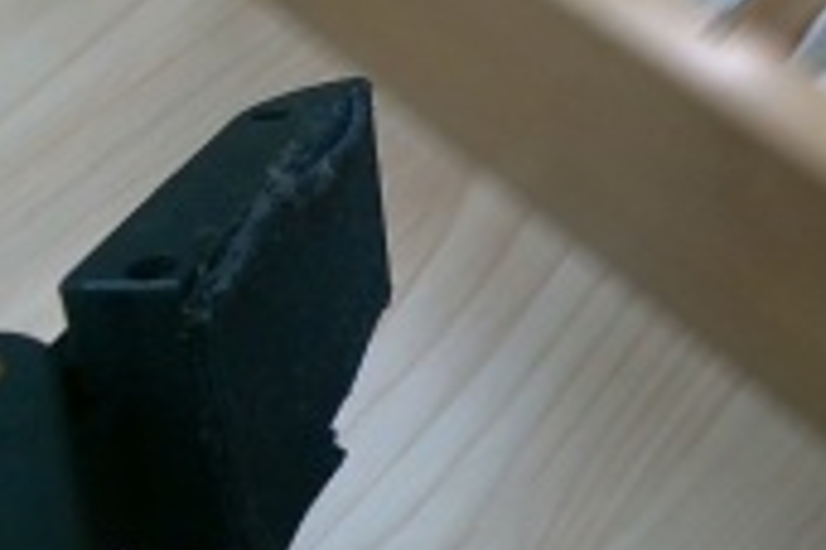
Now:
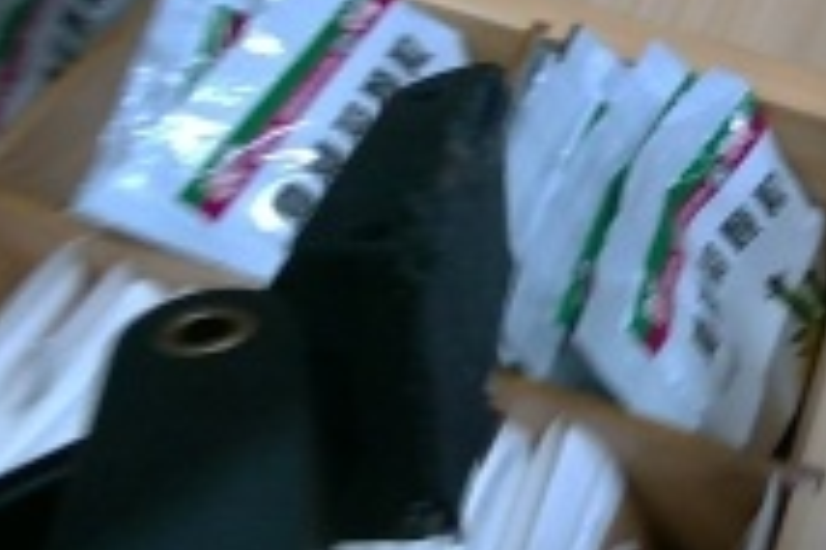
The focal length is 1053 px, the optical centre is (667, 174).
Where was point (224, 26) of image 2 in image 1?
out of view
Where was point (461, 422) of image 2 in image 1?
on the gripper
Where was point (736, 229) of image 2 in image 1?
out of view
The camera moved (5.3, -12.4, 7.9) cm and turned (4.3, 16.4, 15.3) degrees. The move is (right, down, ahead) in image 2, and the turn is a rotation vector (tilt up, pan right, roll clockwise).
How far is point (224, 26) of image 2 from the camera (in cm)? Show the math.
In image 1: out of view, so can't triangulate
Depth ≈ 19.8 cm
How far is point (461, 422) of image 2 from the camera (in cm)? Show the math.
In image 1: it moves with the camera, so can't triangulate
Depth ≈ 8.6 cm
